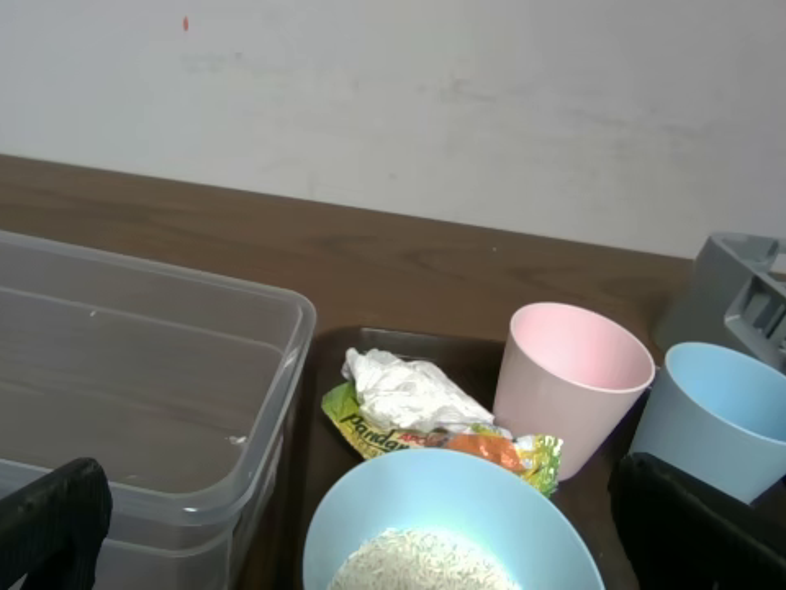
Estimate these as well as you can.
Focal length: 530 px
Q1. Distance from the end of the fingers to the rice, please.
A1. 17.0cm

